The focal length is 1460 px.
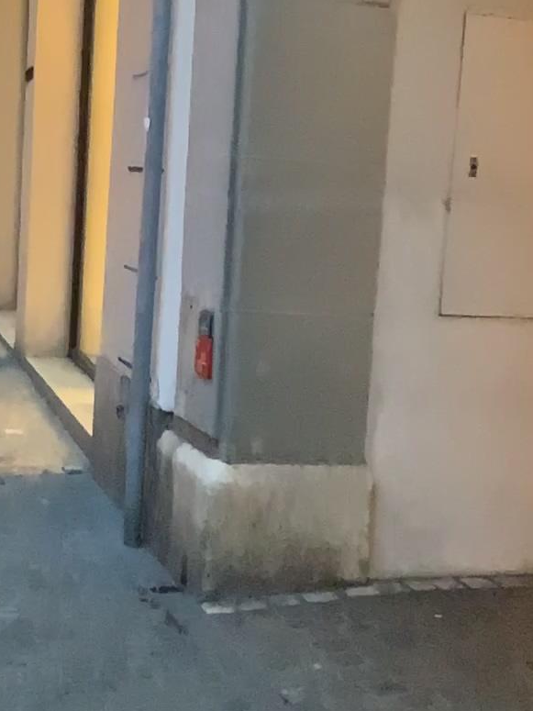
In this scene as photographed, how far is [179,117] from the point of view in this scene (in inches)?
179

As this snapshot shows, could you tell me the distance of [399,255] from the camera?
14.1ft

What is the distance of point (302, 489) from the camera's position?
4.28 metres

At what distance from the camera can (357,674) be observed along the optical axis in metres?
3.67

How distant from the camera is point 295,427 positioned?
430cm

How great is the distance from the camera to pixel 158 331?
477cm

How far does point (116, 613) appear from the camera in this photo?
4.07 m

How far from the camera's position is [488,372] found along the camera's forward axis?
177 inches
